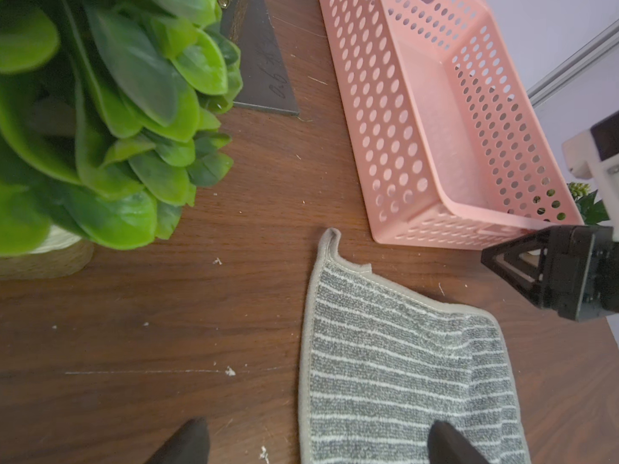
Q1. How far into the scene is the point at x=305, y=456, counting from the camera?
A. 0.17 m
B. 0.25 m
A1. A

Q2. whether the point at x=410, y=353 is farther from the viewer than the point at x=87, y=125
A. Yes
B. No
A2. A

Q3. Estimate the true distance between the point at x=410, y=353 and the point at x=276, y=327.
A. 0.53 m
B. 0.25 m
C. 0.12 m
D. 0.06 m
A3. C

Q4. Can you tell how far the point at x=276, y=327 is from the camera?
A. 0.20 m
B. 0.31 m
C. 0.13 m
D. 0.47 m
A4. A

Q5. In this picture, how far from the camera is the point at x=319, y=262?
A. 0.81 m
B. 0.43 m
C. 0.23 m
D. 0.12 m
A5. C

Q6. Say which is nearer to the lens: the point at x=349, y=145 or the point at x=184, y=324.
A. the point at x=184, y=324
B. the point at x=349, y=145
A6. A

